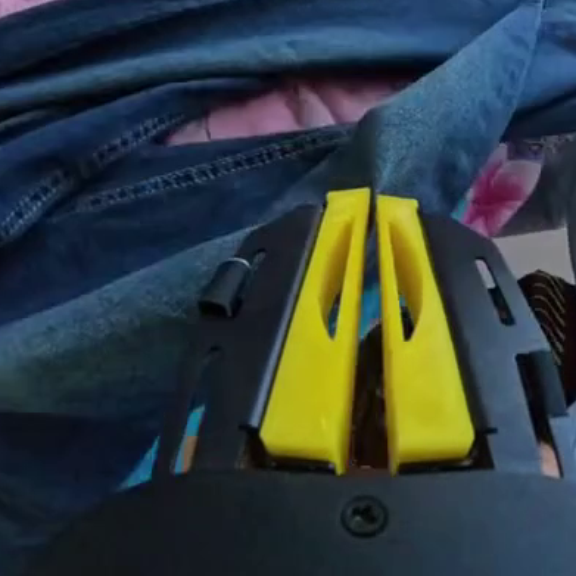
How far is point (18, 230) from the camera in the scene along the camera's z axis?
0.278 meters

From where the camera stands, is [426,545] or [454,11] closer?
[426,545]

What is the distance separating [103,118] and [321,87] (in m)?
0.209

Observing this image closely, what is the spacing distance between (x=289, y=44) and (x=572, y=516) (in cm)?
40.8

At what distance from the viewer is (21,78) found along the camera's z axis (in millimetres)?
290

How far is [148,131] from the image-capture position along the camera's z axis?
32.0cm

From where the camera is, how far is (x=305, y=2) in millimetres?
385

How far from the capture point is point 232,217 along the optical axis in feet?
1.006

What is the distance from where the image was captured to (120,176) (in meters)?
0.305

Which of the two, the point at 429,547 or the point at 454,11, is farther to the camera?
the point at 454,11

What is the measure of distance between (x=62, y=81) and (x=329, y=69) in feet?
0.820

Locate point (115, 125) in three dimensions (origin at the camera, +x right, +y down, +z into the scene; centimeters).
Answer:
(-14.1, -11.9, 30.3)

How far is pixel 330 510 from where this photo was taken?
56 mm

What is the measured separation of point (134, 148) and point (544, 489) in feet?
1.110

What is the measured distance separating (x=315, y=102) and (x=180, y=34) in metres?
0.148

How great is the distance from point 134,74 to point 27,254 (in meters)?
0.166

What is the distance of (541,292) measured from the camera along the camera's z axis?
492 mm

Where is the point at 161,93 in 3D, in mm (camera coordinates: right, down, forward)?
(-111, -153, 316)

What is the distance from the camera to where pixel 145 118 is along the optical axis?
31.5cm

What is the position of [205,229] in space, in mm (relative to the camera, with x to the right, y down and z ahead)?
(-61, -41, 306)
